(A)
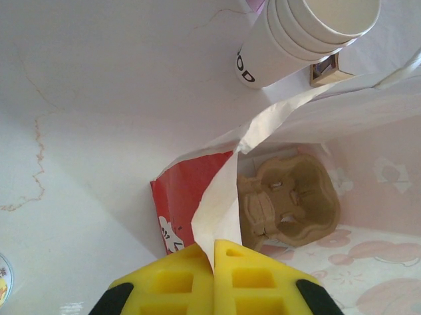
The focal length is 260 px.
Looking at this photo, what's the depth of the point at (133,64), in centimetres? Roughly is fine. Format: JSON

{"value_cm": 31}

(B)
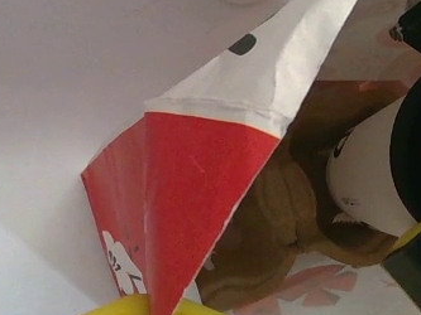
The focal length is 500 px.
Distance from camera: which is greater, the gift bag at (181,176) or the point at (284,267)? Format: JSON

{"value": "point at (284,267)"}

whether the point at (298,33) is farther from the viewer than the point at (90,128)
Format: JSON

{"value": false}

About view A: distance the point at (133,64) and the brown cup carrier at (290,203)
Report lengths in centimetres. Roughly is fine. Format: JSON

{"value_cm": 25}

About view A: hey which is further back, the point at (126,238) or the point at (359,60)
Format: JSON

{"value": "point at (359,60)"}

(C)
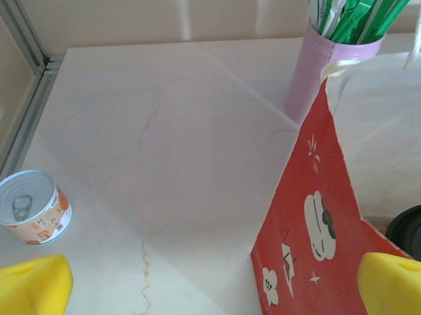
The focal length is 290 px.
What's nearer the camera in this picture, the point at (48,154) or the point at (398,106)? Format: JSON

{"value": "point at (398,106)"}

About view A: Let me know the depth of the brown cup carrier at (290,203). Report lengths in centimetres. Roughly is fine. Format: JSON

{"value_cm": 31}

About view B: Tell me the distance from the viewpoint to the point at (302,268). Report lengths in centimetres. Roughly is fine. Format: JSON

{"value_cm": 34}

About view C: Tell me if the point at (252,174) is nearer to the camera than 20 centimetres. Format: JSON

{"value": false}

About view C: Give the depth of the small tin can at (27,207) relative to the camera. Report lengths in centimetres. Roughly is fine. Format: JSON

{"value_cm": 32}

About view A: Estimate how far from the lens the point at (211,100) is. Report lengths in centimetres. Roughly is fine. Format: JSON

{"value_cm": 34}

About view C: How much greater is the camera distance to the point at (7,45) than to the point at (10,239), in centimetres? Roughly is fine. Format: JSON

{"value_cm": 19}

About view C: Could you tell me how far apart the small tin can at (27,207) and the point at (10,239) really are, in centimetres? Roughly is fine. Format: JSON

{"value_cm": 8}

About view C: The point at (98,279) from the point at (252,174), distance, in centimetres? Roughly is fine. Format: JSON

{"value_cm": 25}

